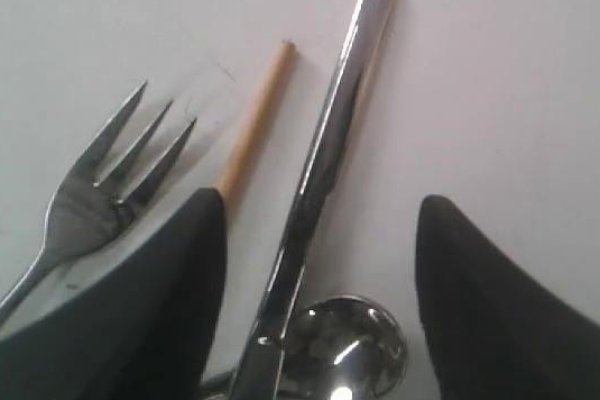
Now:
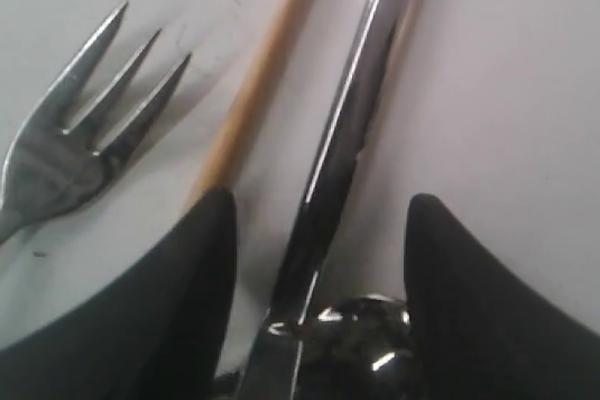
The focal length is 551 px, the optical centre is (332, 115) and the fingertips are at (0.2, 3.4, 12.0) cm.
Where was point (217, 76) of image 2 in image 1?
[216, 137]
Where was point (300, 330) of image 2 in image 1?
[282, 342]
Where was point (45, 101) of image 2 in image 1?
[80, 159]
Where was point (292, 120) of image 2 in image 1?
[277, 170]
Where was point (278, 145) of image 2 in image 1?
[267, 190]
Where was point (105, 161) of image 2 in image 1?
[128, 206]
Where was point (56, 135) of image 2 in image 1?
[89, 186]
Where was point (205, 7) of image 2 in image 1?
[207, 82]
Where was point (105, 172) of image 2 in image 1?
[128, 215]
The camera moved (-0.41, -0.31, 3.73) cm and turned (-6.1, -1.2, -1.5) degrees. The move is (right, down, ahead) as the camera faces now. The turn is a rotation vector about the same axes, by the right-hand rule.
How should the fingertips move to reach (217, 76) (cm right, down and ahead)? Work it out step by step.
Same point in image 1: (216, 137)
Lens distortion: small
Without the rotation = (216, 137) rotated by (6.1, 1.2, 1.5) degrees = (228, 75)
Disparity in x = 228 - 217 = 11 px
Pixels from centre = 228 - 332 = -104 px
Depth = (focal length * move right - pixels from centre * move ahead) / disparity = (551 * (-0.41) - (-104) * 3.73) / 11 = (-225.91 - (-387.92)) / 11 = 162.01 / 11 = 14.7 cm
Right of the camera = (x - centre x) * depth / focal length = (217 - 332) * 14.7 / 551 = -3.1 cm
Down from the camera = (y - centre y) * depth / focal length = (76 - 115) * 14.7 / 551 = -1.0 cm
From the fingertips = (right, down, depth) - fingertips = (-3.1, -1.0, 14.7) - (0.2, 3.4, 12.0) = (-3.3, -4.4, 2.7) cm
Would the fingertips close on that exact spot? no
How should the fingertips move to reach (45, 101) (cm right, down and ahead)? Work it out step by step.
Same point in image 1: (80, 159)
Lens distortion: small
Without the rotation = (80, 159) rotated by (6.1, 1.2, 1.5) degrees = (94, 94)
Disparity in x = 94 - 45 = 49 px
Pixels from centre = 94 - 332 = -238 px
Depth = (focal length * move right - pixels from centre * move ahead) / disparity = (551 * (-0.41) - (-238) * 3.73) / 49 = (-225.91 - (-887.74)) / 49 = 661.83 / 49 = 13.5 cm
Right of the camera = (x - centre x) * depth / focal length = (45 - 332) * 13.5 / 551 = -7.0 cm
Down from the camera = (y - centre y) * depth / focal length = (101 - 115) * 13.5 / 551 = -0.3 cm
From the fingertips = (right, down, depth) - fingertips = (-7.0, -0.3, 13.5) - (0.2, 3.4, 12.0) = (-7.2, -3.7, 1.5) cm
Would the fingertips close on that exact spot? no
